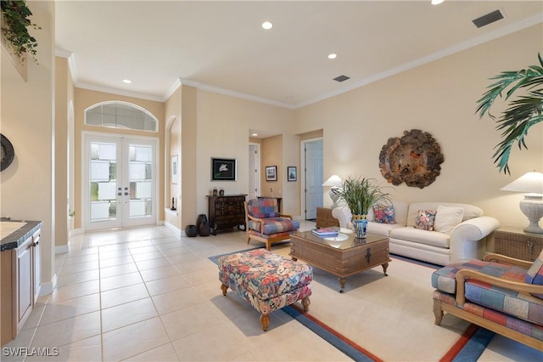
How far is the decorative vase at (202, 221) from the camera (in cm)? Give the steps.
Edge pixels: (200, 214), (200, 228)
True size ≈ 33.4 cm
Size in pixels = 228 − 214 = 14 px
Focal length ≈ 250 px
Distance = focal length × true size ÷ size in pixels = 250 × 33.4 ÷ 14 = 596.4 cm
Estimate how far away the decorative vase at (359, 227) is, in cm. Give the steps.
Edge pixels: (359, 219), (359, 239)
True size ≈ 27.1 cm
Size in pixels = 239 − 219 = 20 px
Distance = focal length × true size ÷ size in pixels = 250 × 27.1 ÷ 20 = 338.8 cm
